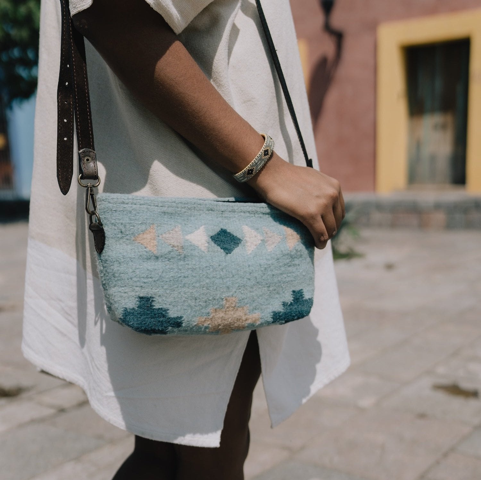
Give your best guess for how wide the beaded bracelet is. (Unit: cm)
1.4 centimetres
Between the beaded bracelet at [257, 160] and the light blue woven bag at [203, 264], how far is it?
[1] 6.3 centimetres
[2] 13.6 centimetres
2
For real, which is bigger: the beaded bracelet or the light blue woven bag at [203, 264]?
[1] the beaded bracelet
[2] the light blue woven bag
2
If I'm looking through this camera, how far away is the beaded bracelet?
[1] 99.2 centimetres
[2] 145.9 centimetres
1
